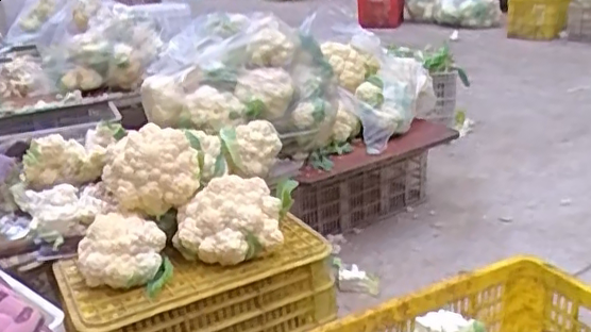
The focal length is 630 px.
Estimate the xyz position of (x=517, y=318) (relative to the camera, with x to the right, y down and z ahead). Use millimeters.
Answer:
(437, 301, 1235)

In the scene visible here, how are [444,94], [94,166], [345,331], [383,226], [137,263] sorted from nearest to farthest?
[345,331] < [137,263] < [94,166] < [383,226] < [444,94]

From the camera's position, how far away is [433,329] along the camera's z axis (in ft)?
3.361

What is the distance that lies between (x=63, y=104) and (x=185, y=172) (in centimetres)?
156.3

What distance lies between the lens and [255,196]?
1248 mm

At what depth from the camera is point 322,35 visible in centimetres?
240.3

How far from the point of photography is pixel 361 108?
1879mm

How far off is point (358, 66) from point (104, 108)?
114.8cm

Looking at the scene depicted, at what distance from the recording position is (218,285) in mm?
1169

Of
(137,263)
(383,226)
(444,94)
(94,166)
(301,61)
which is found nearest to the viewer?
(137,263)

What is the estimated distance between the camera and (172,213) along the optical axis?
127.2 centimetres

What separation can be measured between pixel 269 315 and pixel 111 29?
1.825m

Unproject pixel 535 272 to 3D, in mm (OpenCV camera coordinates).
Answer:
(445, 198, 1161)

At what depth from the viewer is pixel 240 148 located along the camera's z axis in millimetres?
1534

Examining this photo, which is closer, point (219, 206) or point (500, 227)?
point (219, 206)

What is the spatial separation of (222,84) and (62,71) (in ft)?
4.245

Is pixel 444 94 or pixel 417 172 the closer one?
pixel 417 172

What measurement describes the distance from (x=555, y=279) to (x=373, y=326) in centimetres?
35.4

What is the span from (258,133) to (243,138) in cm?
4.0

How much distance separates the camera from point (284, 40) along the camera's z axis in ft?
5.711

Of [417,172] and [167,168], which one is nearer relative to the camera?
[167,168]

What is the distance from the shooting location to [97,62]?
2.667 meters

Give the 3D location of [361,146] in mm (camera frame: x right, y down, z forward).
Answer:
(194, -57, 1827)
